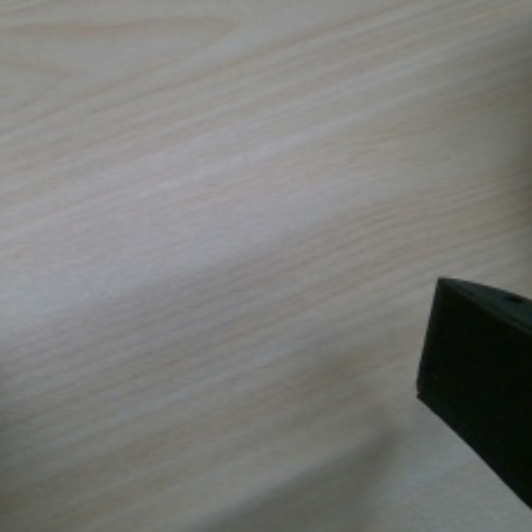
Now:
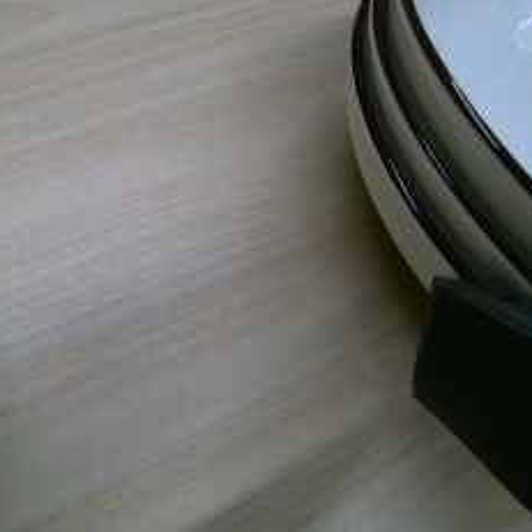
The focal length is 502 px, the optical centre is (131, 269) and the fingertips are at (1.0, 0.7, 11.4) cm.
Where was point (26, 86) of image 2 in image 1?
[215, 105]
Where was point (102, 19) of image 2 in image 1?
[284, 28]
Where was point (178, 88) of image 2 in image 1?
[373, 101]
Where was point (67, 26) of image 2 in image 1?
[249, 38]
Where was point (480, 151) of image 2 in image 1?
out of view
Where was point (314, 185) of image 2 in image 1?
out of view
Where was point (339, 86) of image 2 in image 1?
out of view
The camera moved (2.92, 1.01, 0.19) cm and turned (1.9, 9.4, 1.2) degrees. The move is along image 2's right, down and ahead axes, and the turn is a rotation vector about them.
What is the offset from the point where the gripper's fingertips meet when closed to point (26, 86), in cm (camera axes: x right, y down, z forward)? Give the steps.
Same point in image 1: (215, 105)
Lens distortion: small
With the camera's turn undone = (215, 105) rotated by (-1.9, -9.4, -1.2) degrees = (128, 124)
Parallax in x = 128 − 26 = 102 px
Pixels from centre = 128 − 131 = -3 px
Depth = (focal length × move right − pixels from centre × move ahead) / parallax = (502 × 2.92 − (-3) × 0.19) / 102 = (1465.84 − (-0.57)) / 102 = 1466.41 / 102 = 14.4 cm
Right of the camera = (x − centre x) × depth / focal length = (26 − 131) × 14.4 / 502 = -3.0 cm
Down from the camera = (y − centre y) × depth / focal length = (86 − 269) × 14.4 / 502 = -5.2 cm
From the fingertips = (right, down, depth) − fingertips = (-3.0, -5.2, 14.4) − (1.0, 0.7, 11.4) = (-4.0, -5.9, 3.0) cm
Between the fingers? no
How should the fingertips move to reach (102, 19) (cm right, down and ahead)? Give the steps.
Same point in image 1: (284, 28)
Lens distortion: small
With the camera's turn undone = (284, 28) rotated by (-1.9, -9.4, -1.2) degrees = (191, 54)
Parallax in x = 191 − 102 = 89 px
Pixels from centre = 191 − 131 = 60 px
Depth = (focal length × move right − pixels from centre × move ahead) / parallax = (502 × 2.92 − 60 × 0.19) / 89 = (1465.84 − 11.4) / 89 = 1454.44 / 89 = 16.3 cm
Right of the camera = (x − centre x) × depth / focal length = (102 − 131) × 16.3 / 502 = -0.9 cm
Down from the camera = (y − centre y) × depth / focal length = (19 − 269) × 16.3 / 502 = -8.1 cm
From the fingertips = (right, down, depth) − fingertips = (-0.9, -8.1, 16.3) − (1.0, 0.7, 11.4) = (-1.9, -8.8, 4.9) cm
Between the fingers? no
